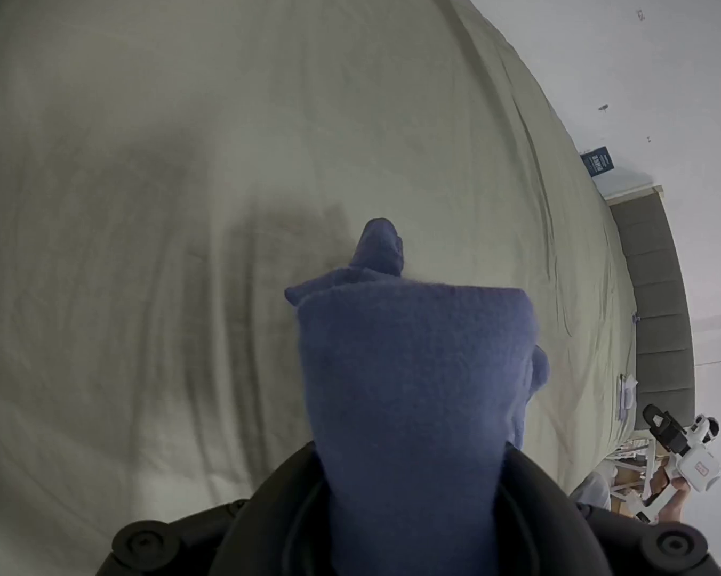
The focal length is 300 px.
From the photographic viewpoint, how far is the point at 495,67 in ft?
1.321

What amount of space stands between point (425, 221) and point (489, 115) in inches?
9.19

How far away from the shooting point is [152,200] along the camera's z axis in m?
0.103

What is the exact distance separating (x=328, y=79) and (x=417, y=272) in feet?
0.457

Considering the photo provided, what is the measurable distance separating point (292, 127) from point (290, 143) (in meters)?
0.011

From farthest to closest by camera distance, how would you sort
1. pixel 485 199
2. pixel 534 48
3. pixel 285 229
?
1. pixel 534 48
2. pixel 485 199
3. pixel 285 229

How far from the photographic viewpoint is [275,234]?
0.440 ft

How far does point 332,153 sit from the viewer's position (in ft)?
0.526

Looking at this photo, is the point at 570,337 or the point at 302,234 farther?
the point at 570,337

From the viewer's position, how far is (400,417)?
0.235 feet

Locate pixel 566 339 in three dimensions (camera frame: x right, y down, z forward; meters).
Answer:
(0.282, 0.072, 0.349)

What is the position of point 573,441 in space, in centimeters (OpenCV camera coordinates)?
(31.7, 23.9, 34.3)

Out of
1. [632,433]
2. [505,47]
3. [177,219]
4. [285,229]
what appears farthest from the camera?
[632,433]

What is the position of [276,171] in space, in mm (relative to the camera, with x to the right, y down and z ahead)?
(-42, -56, 138)

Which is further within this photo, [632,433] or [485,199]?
[632,433]

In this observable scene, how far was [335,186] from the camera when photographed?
6.22 inches

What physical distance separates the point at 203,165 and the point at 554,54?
113.8 centimetres

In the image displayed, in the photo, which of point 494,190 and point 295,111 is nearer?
point 295,111

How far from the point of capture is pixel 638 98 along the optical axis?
657 mm

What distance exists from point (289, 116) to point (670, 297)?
1.515 m

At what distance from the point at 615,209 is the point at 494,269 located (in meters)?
1.499

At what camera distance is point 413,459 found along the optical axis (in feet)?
0.225

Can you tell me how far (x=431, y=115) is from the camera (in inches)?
9.14
